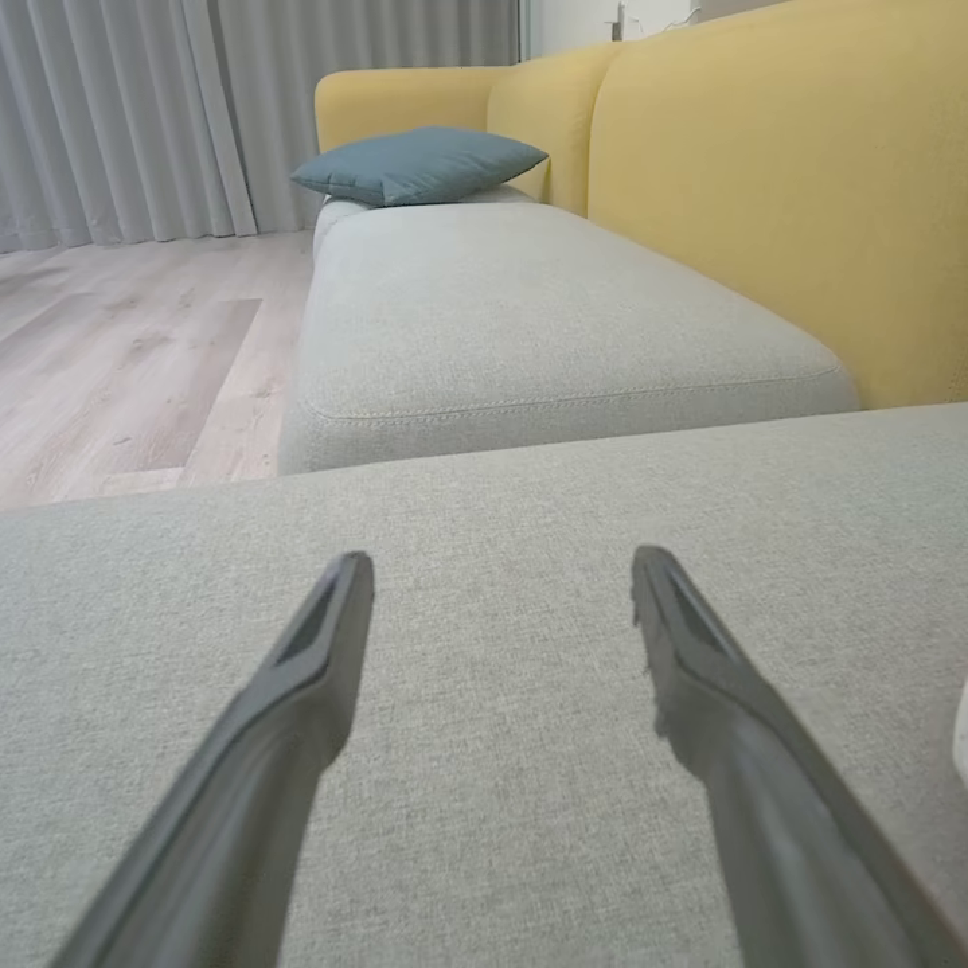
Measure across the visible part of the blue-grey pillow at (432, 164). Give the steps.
Real size ≈ 65.3 cm
Endpoints: (293, 174), (547, 157)
Apparent size = √((547 - 293)² + (174 - 157)²) = 255 px
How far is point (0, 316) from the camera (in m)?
2.134
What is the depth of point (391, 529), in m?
0.325
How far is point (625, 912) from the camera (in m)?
0.168
